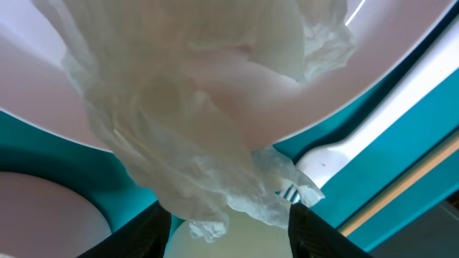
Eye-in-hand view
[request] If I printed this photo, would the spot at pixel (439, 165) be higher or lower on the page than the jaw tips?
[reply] Higher.
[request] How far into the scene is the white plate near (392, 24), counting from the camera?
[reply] ~78 mm.
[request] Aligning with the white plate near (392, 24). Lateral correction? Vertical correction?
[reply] 56 mm to the right / 70 mm up.
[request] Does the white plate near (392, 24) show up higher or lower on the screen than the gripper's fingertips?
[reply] Higher.
